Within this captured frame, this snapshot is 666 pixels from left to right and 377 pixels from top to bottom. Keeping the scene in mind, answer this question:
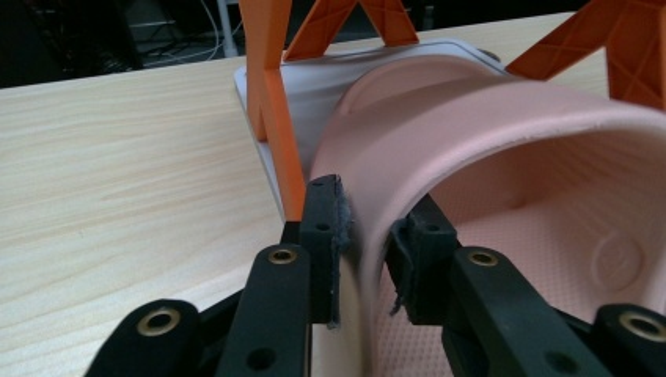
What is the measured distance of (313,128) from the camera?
243 mm

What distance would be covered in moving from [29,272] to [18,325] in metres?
0.029

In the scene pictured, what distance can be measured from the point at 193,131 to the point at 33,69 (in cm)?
128.9

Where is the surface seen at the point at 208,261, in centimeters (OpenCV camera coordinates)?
(-6.3, 3.7, 17.3)

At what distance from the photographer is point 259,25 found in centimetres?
12.8

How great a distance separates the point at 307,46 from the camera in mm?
315

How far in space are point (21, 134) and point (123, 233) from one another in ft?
0.479

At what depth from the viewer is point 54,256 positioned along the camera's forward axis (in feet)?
0.570

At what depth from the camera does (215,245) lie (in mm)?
180

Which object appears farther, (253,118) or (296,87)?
(296,87)

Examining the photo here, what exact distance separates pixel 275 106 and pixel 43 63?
1412 mm

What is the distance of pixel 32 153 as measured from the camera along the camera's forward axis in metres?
0.233

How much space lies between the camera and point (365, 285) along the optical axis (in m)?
0.087

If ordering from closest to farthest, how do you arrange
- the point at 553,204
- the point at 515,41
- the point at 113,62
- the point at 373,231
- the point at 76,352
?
the point at 373,231, the point at 76,352, the point at 553,204, the point at 515,41, the point at 113,62

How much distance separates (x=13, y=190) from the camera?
8.17 inches

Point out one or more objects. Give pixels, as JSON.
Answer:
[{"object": "strap", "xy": [487, 124]}]

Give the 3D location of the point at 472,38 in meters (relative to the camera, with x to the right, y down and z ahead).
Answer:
(0.162, -0.176, 0.396)

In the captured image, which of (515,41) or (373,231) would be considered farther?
(515,41)
